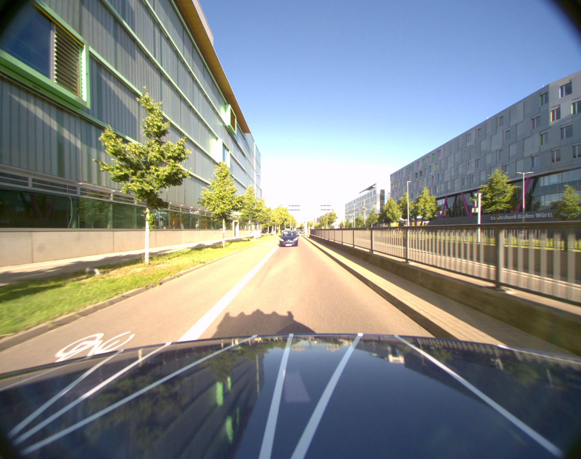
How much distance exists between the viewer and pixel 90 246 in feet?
35.8

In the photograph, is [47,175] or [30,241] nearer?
[30,241]

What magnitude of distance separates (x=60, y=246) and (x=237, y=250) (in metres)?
9.35

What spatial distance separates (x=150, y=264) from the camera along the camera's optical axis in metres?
9.26

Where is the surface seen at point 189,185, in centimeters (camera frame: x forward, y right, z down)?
(2121, -1066, -476)

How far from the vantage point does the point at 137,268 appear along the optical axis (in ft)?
27.6

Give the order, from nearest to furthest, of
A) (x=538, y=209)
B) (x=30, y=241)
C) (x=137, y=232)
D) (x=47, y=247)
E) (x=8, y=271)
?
1. (x=8, y=271)
2. (x=30, y=241)
3. (x=47, y=247)
4. (x=137, y=232)
5. (x=538, y=209)

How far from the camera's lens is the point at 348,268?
306 inches

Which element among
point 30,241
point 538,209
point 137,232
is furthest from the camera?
point 538,209

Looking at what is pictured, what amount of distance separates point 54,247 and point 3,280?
3475 mm

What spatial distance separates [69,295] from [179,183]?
5.02 meters

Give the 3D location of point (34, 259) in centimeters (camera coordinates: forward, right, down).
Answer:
(858, -1079, 115)

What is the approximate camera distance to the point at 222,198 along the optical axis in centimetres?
1614

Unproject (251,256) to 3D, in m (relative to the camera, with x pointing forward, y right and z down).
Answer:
(13.13, -2.58, 1.57)

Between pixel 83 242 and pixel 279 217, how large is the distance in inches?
2223

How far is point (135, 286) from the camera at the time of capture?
5.88 m

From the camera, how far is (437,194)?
219 ft

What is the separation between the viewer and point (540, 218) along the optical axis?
38.8m

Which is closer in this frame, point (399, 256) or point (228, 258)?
point (399, 256)

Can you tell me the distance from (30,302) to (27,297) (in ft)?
2.03

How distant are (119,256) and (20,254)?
3.72 metres

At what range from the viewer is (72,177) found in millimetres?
10051

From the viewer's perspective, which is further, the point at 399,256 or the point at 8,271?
the point at 8,271
